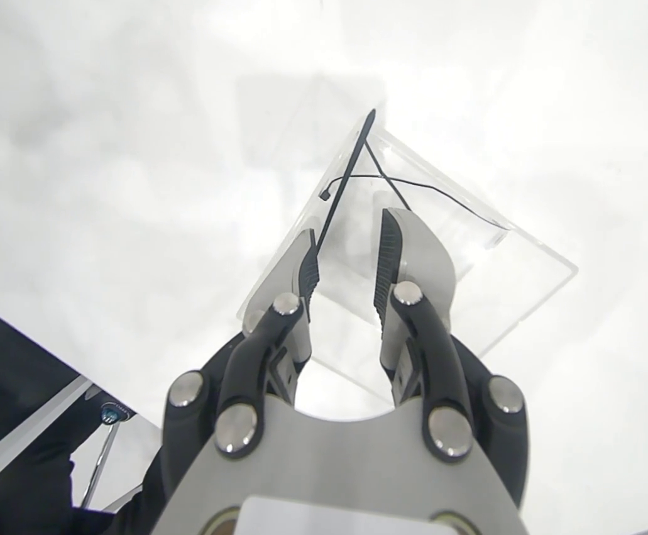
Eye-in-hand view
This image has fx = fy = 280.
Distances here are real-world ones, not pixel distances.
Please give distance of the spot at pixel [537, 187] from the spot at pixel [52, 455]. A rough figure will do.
Estimated: 1.06m.

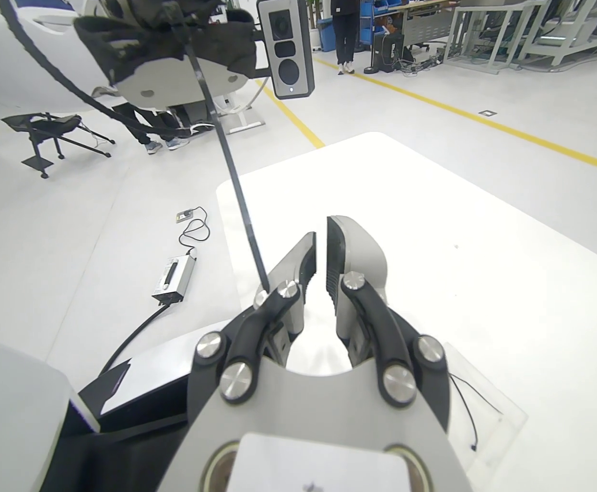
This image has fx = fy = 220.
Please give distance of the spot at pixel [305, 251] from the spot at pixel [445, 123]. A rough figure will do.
Estimated: 2.56m.

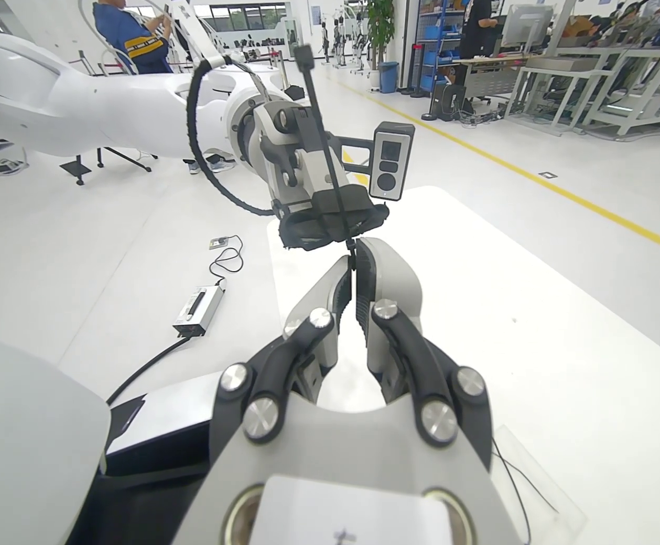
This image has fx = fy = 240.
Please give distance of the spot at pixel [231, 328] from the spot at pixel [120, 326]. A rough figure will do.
Estimated: 0.61m.

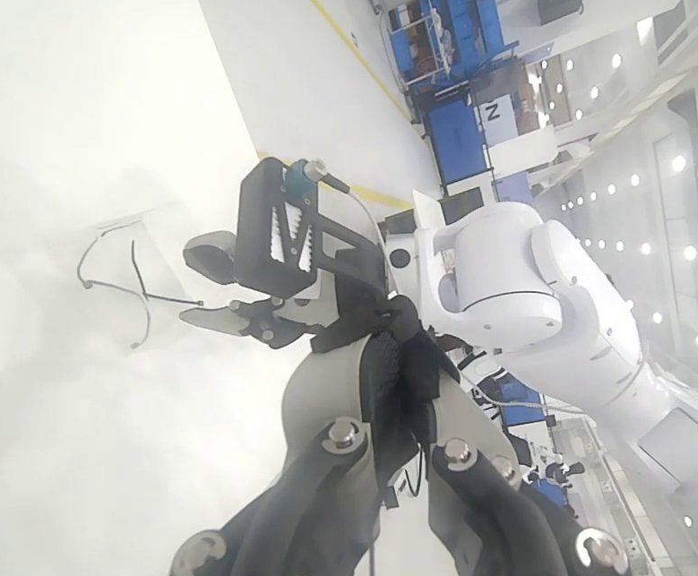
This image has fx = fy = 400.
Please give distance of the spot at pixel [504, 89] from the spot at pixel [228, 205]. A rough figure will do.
Estimated: 6.08m.

